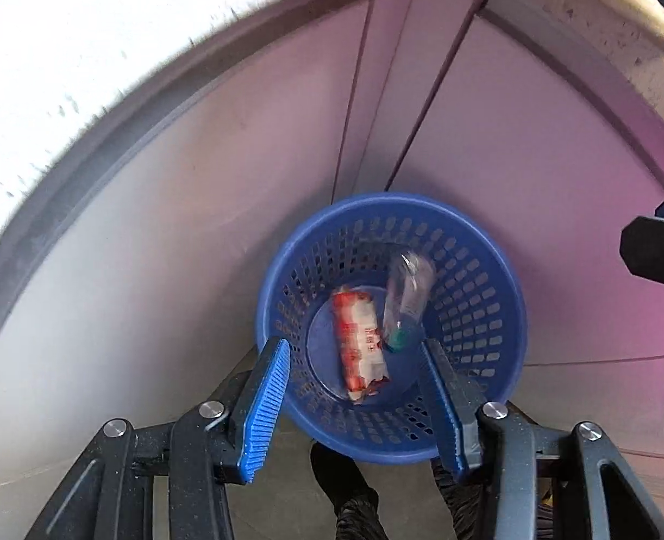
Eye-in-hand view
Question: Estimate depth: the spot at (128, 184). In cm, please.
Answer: 12.4

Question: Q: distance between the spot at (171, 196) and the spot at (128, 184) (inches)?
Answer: 1.3

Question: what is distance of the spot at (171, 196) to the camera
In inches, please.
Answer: 6.1

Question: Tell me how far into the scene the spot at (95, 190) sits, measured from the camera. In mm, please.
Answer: 109

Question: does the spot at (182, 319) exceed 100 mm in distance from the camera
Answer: yes

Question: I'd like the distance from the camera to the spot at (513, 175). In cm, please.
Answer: 23.5

